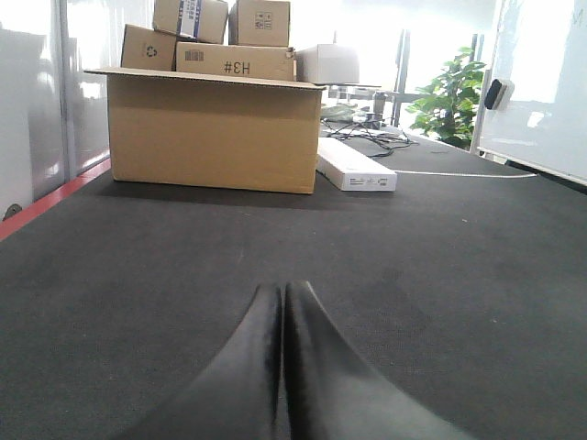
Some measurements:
Q1. Work out whether the surface at (408, 379) or the surface at (491, 88) is the more distant one.
A1. surface at (491, 88)

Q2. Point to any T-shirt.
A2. Not in frame.

Q3. From the camera, how far is the cardboard box at pixel (210, 134), in centimetres? Number only.
A3. 95.6

